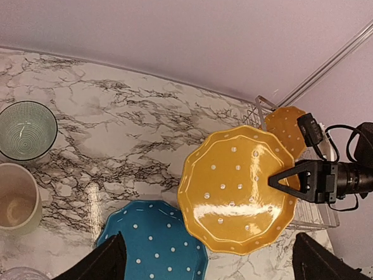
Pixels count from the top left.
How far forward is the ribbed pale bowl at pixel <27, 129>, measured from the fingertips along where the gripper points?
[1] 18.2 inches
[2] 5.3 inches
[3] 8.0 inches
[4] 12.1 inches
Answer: 3
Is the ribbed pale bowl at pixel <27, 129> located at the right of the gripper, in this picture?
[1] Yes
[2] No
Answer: 2
